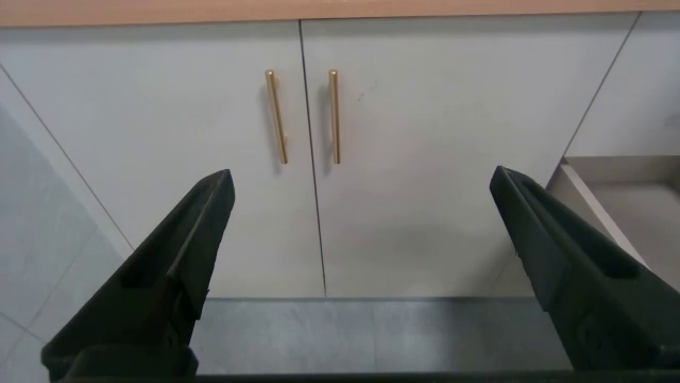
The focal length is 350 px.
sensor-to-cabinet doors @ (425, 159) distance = 0.510 m
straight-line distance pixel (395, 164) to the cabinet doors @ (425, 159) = 0.044 m
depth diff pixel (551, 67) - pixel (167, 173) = -0.119 m
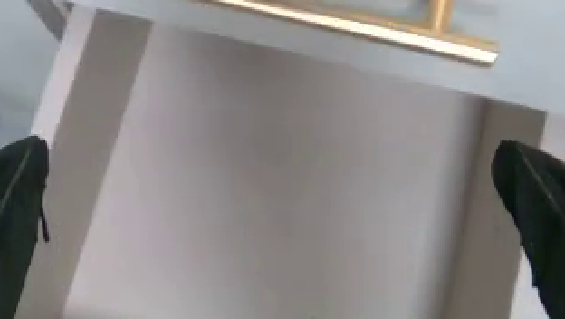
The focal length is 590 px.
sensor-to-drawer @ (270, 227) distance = 0.518 m
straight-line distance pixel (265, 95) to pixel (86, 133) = 0.167 m
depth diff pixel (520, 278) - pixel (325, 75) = -0.157 m
